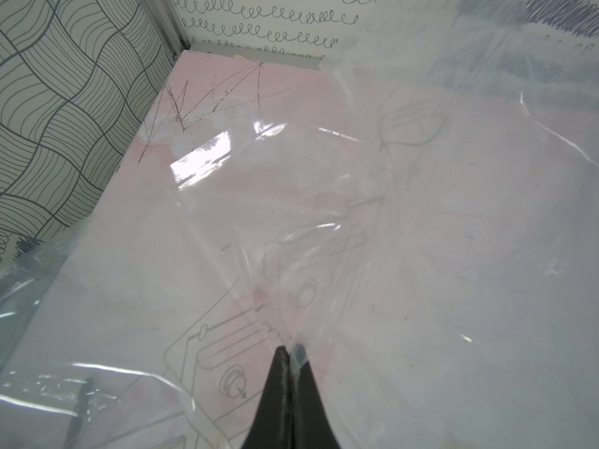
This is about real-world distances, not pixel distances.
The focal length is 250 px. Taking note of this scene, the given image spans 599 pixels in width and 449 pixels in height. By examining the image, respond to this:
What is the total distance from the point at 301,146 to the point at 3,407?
38.0 centimetres

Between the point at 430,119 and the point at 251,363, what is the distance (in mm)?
320

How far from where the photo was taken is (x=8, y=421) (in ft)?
0.73

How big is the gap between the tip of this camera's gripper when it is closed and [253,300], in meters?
0.16

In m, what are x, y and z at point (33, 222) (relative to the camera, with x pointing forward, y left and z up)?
(0.275, 0.303, 0.002)

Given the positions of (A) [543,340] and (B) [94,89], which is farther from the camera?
(B) [94,89]

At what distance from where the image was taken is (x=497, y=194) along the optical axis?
0.888 ft

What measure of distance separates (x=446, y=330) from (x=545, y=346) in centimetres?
7.9

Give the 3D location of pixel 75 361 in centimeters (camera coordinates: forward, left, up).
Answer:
(23.7, 21.6, -12.3)

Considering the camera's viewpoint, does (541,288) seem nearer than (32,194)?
Yes

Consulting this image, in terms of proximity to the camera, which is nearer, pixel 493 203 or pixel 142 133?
pixel 493 203

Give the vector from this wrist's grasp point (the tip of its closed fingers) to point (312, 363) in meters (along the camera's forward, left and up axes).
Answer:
(0.131, -0.014, -0.067)

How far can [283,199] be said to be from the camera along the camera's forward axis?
0.28m

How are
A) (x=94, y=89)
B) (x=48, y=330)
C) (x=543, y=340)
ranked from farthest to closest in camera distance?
(x=94, y=89), (x=48, y=330), (x=543, y=340)

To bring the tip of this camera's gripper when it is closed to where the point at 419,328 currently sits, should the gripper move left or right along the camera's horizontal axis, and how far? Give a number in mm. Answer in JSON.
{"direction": "right", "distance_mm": 110}

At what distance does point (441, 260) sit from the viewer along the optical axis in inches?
9.89

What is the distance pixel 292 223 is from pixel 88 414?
0.812 feet

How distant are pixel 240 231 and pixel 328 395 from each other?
0.17 meters

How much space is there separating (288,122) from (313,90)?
57 mm

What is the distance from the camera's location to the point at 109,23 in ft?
0.99

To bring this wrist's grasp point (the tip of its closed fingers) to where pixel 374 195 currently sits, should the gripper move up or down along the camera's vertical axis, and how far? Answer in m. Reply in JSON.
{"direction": "up", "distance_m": 0.079}

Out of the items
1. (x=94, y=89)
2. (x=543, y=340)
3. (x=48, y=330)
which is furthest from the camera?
(x=94, y=89)

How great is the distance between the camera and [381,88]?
1.071 ft

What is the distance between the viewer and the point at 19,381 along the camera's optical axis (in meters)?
0.23

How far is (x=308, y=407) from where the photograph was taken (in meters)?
0.07

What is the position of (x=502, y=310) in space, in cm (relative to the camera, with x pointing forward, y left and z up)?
(23.4, -18.1, -7.2)

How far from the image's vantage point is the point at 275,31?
0.35 meters
